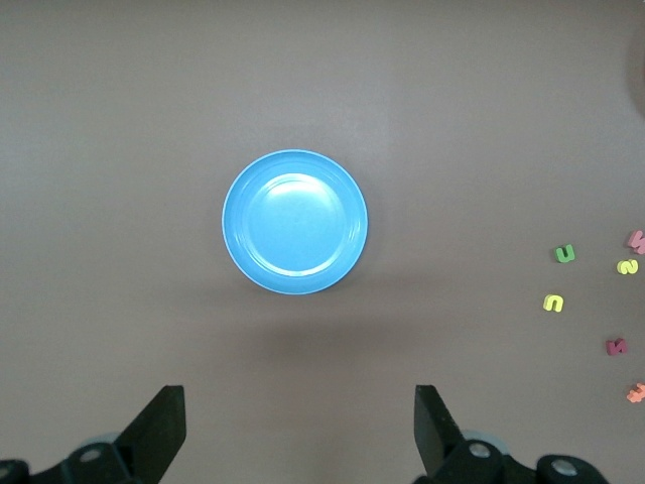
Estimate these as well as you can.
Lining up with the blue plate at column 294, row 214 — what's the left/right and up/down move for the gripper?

Approximately 1.3 in to the left and 2.9 in up.

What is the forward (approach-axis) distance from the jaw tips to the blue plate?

Something like 15.4 in.

